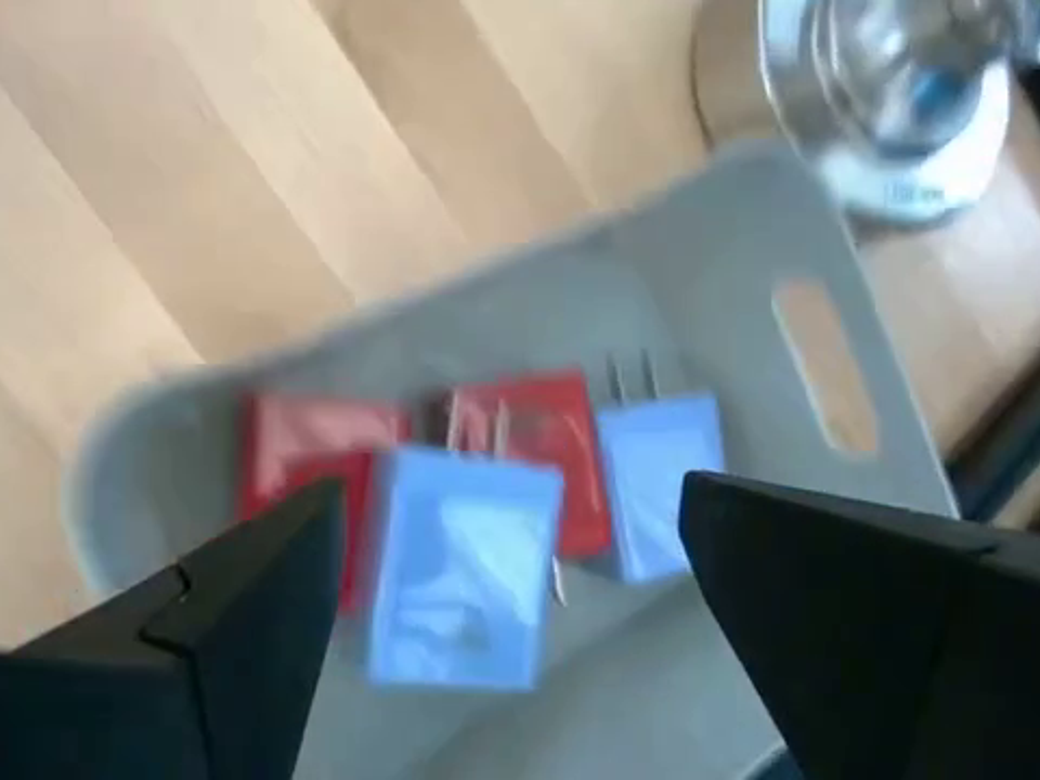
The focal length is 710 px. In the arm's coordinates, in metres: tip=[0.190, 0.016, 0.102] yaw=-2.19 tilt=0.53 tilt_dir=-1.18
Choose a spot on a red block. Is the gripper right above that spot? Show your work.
Red block: at (549, 434)
Going straight down, the gripper lands at: (421, 483)
Offset right in the picture: about 0.045 m
Offset up in the picture: about 0.013 m
Picture right, in the arm's axes = (cos(yaw), sin(yaw)) = (cos(-2.19), sin(-2.19)) = (-0.580, -0.814)
Picture up, in the arm's axes = (-sin(yaw), cos(yaw)) = (0.814, -0.580)
Move = offset right * picture right + offset up * picture up = 0.045 * (-0.580, -0.814) + 0.013 * (0.814, -0.580) = (-0.016, -0.044) m
Target = tip + move = (0.190, 0.016) + (-0.016, -0.044) = (0.174, -0.028) m
Length of the move = sqrt((-0.016)^2 + (-0.044)^2) = 0.047 m
Lined up (within 0.02 m)? 0.047 >= 0.02, so no
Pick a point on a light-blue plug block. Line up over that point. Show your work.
Light-blue plug block: at (466, 512)
Going straight down, the gripper lands at: (421, 483)
Offset right in the picture: about 0.011 m
Offset up in the picture: about -0.007 m
Picture right, in the arm's axes = (cos(yaw), sin(yaw)) = (cos(-2.19), sin(-2.19)) = (-0.580, -0.814)
Picture up, in the arm's axes = (-sin(yaw), cos(yaw)) = (0.814, -0.580)
Move = offset right * picture right + offset up * picture up = 0.011 * (-0.580, -0.814) + (-0.007) * (0.814, -0.580) = (-0.012, -0.005) m
Target = tip + move = (0.190, 0.016) + (-0.012, -0.005) = (0.178, 0.011) m
Length of the move = sqrt((-0.012)^2 + (-0.005)^2) = 0.013 m
Lined up already (within 0.02 m)? 0.013 < 0.02, so yes
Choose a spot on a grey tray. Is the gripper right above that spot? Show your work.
Grey tray: at (659, 280)
Going straight down, the gripper lands at: (421, 483)
Offset right in the picture: about 0.102 m
Offset up in the picture: about 0.069 m
Picture right, in the arm's axes = (cos(yaw), sin(yaw)) = (cos(-2.19), sin(-2.19)) = (-0.580, -0.814)
Picture up, in the arm's axes = (-sin(yaw), cos(yaw)) = (0.814, -0.580)
Move = offset right * picture right + offset up * picture up = 0.102 * (-0.580, -0.814) + 0.069 * (0.814, -0.580) = (-0.003, -0.123) m
Target = tip + move = (0.190, 0.016) + (-0.003, -0.123) = (0.187, -0.107) m
Length of the move = sqrt((-0.003)^2 + (-0.123)^2) = 0.123 m
Lined up (within 0.02 m)? 0.123 >= 0.02, so no
